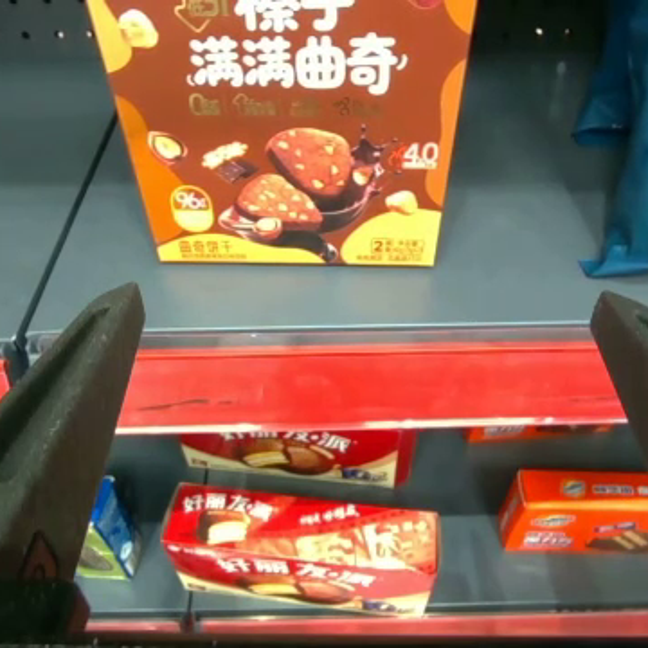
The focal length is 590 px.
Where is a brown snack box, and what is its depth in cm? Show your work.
Position in the image: (290, 96)
Edges: (125, 133), (454, 133)
Size in the image = 454 - 125 = 329 px
Physical size ≈ 13.1 cm
Distance = focal length * physical size / size in the image = 590 * 13.1 / 329 = 23.5 cm
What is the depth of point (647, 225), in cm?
26.4
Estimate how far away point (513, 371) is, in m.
0.26
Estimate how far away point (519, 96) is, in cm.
40.1
